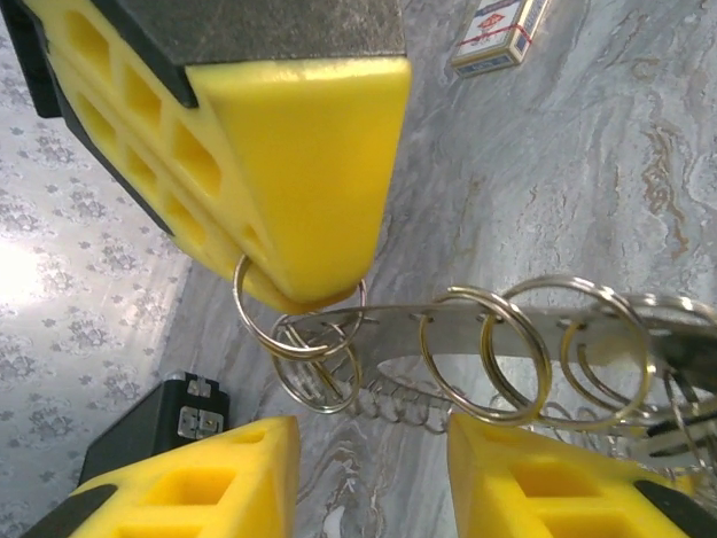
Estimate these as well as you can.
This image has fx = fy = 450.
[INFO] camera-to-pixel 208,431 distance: 0.398 metres.
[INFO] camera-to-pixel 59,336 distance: 0.583 metres.
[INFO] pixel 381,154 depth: 0.072 metres.
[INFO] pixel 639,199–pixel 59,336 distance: 0.652 metres.
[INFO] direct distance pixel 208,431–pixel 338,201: 0.385 metres.
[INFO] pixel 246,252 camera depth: 0.075 metres.
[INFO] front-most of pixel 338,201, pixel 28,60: Pixel 338,201.
